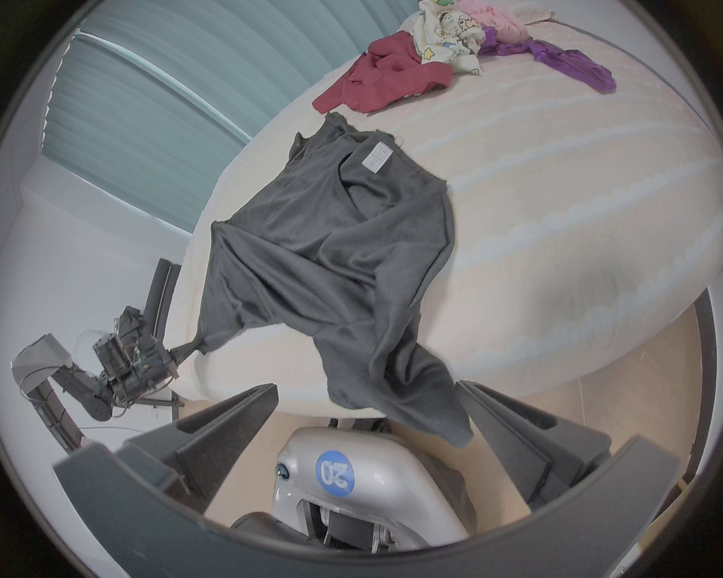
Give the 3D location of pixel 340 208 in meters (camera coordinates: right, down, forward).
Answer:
(-0.024, -0.098, 0.226)

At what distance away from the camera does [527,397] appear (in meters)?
0.107

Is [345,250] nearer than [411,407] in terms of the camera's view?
No

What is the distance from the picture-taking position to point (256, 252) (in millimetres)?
308

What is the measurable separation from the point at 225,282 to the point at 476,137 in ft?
1.500

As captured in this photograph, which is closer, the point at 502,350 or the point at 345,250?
the point at 502,350

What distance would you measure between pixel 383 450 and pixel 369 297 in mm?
308

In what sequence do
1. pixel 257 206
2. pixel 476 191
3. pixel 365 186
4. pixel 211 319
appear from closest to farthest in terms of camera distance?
pixel 476 191 → pixel 365 186 → pixel 211 319 → pixel 257 206

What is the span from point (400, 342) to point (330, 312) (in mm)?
72

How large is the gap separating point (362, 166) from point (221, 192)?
101.2 centimetres

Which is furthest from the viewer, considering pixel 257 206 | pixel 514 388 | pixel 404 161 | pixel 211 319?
pixel 257 206

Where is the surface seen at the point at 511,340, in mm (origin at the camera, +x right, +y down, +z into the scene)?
(101, 34, 108)

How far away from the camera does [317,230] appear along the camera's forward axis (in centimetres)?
23.7

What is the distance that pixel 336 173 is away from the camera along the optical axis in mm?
228

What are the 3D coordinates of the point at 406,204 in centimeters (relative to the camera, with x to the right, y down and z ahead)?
(4.4, -8.1, 17.6)

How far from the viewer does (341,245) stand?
0.202 metres

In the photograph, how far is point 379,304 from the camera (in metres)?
0.158

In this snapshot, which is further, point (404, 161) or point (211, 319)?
point (211, 319)

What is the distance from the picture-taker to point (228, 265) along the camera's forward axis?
1.206 ft

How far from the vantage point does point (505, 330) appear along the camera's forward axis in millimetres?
111

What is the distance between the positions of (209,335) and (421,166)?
1.476 ft

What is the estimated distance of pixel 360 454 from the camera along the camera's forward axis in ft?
0.959

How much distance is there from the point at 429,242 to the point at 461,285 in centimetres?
4.2
